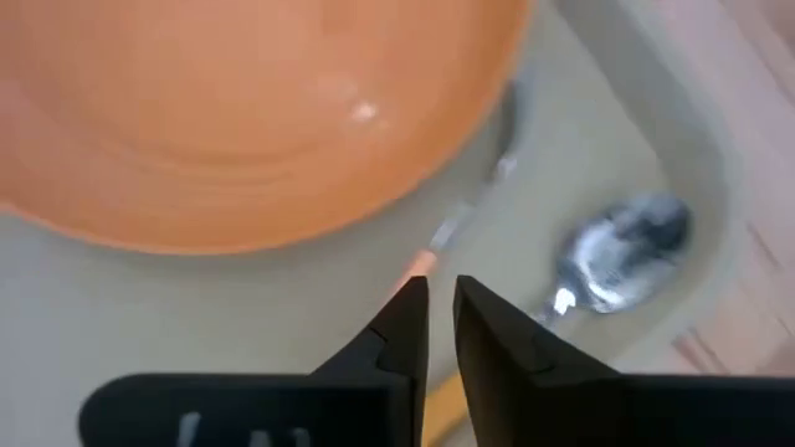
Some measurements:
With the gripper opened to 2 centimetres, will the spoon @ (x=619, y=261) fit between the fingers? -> no
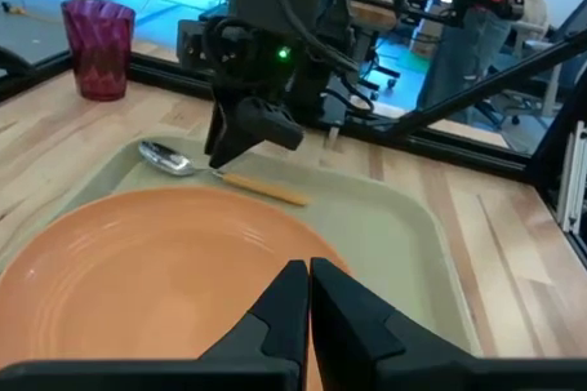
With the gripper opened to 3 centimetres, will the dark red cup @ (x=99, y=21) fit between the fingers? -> no
